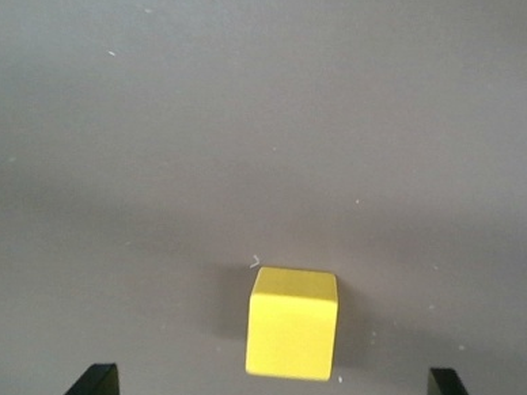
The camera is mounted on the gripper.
To grasp the block at (294, 322), the gripper must open about five centimetres.
Along the camera's viewing axis, the block at (294, 322) is thirty centimetres out.
